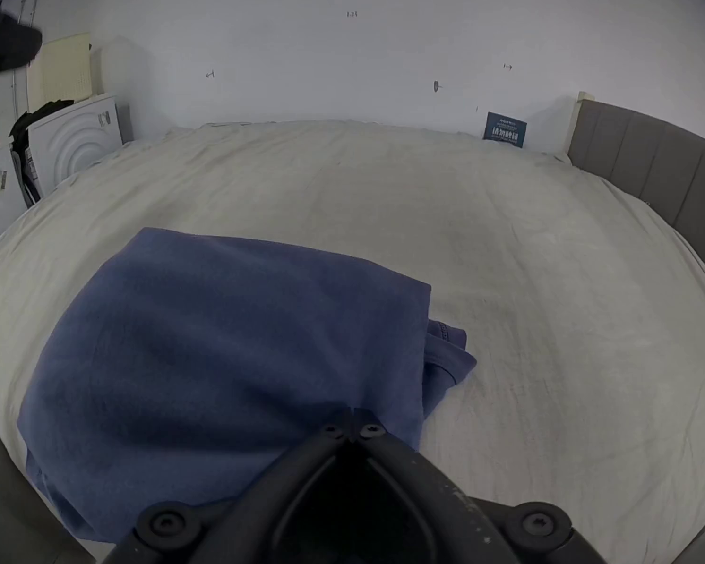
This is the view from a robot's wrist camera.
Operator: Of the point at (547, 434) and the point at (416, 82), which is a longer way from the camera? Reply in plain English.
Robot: Of the point at (547, 434) and the point at (416, 82), the camera is farther from the point at (416, 82).
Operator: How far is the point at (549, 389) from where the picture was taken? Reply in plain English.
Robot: The point at (549, 389) appears at a camera distance of 0.126m.
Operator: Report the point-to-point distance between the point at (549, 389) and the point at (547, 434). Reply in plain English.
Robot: Taking depth into account, the point at (549, 389) and the point at (547, 434) are 0.030m apart.
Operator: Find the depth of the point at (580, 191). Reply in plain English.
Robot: The camera is separated from the point at (580, 191) by 0.413m.
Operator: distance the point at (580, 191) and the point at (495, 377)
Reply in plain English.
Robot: Measured point to point, the point at (580, 191) and the point at (495, 377) are 0.548m apart.
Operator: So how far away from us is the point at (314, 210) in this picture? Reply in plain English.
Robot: Measured from the camera, the point at (314, 210) is 0.270m away.
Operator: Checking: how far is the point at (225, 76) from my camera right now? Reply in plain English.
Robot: The scene depth at the point at (225, 76) is 0.879m.
